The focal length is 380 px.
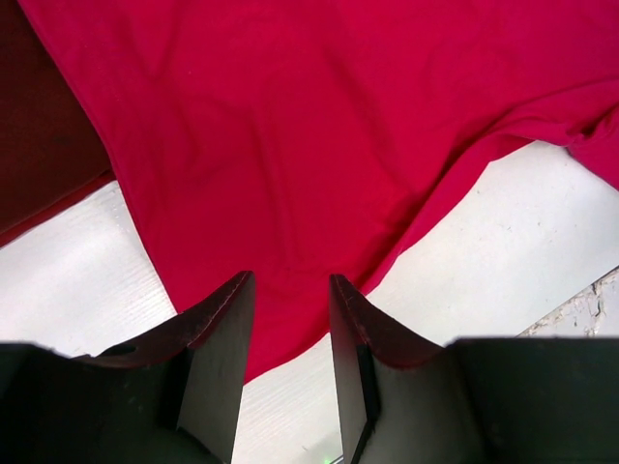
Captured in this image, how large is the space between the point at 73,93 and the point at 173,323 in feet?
0.547

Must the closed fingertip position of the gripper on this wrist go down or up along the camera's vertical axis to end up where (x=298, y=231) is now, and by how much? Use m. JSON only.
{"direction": "up", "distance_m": 0.022}

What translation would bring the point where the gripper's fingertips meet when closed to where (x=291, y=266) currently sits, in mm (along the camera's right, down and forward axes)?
(-6, 6, 151)

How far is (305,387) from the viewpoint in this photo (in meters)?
0.338

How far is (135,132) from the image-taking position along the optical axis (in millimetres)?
229

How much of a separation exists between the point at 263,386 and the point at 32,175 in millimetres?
233

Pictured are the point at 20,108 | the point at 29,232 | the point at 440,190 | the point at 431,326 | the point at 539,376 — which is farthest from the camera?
the point at 431,326

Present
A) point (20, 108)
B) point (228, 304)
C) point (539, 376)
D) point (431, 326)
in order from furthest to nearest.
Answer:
point (431, 326) > point (20, 108) > point (228, 304) > point (539, 376)

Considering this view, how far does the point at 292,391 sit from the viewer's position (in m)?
0.336

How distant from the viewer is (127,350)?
7.3 cm

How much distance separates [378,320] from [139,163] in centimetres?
20.4

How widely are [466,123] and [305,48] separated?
5.70 inches

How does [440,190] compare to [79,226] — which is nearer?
[79,226]

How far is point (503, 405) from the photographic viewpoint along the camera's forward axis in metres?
0.031

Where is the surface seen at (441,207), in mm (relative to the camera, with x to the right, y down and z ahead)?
(115, -26, 320)

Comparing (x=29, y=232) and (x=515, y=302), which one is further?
(x=515, y=302)

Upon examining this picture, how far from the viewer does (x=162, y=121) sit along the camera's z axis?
242 mm

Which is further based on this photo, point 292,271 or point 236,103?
point 292,271

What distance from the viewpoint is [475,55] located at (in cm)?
29.4

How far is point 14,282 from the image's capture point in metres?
0.249

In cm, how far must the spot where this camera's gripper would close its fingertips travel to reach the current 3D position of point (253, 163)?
14.3

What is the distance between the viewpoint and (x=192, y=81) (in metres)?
0.243

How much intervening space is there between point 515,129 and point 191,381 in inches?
12.82

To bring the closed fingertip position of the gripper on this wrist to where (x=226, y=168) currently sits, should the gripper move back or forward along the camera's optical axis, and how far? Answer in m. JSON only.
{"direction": "forward", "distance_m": 0.116}

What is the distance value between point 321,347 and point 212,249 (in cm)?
13.2

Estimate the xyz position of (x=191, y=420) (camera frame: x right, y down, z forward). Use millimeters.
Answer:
(-21, 33, 69)

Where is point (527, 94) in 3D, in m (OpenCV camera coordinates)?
(0.186, -0.121, 0.314)
